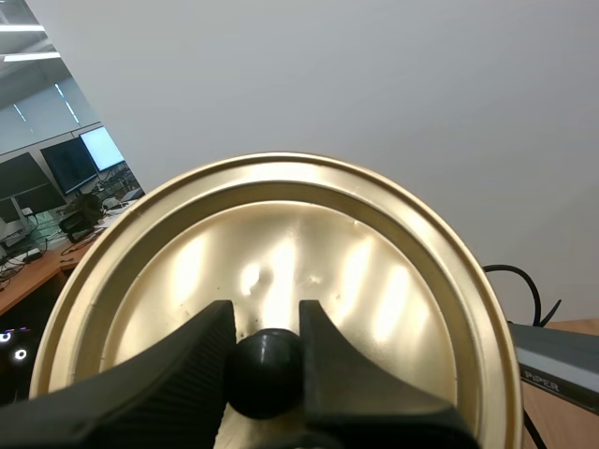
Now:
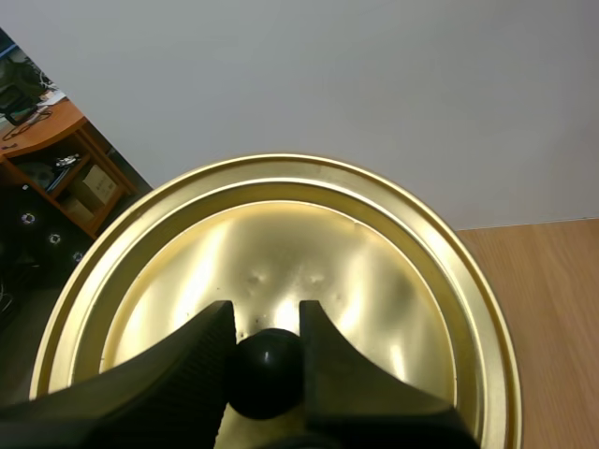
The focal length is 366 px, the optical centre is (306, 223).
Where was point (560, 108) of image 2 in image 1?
[495, 239]
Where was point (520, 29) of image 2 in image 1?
[457, 192]
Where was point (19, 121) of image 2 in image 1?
[77, 239]
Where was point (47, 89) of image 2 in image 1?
[105, 214]
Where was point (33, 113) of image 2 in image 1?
[90, 233]
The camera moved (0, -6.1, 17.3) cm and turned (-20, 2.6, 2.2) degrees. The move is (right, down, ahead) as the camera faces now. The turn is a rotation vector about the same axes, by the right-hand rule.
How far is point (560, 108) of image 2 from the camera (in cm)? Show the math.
In image 1: (495, 239)
Lens distortion: small
With the camera's turn undone = (495, 239) rotated by (20, -2.6, -2.2) degrees = (481, 101)
Disparity in x = 481 - 560 = -79 px
Pixels from centre = 481 - 306 = 175 px
Depth = (focal length * move right - pixels from centre * move ahead) / disparity = (366 * 0 - 175 * 17.3) / (-79) = (0 - 3027.5) / (-79) = -3027.5 / (-79) = 38.3 cm
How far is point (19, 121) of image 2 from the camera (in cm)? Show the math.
In image 1: (77, 239)
Lens distortion: small
With the camera's turn undone = (77, 239) rotated by (20, -2.6, -2.2) degrees = (41, 116)
Disparity in x = 41 - 19 = 22 px
Pixels from centre = 41 - 306 = -265 px
Depth = (focal length * move right - pixels from centre * move ahead) / disparity = (366 * 0 - (-265) * 17.3) / 22 = (0 - (-4584.5)) / 22 = 4584.5 / 22 = 208.4 cm
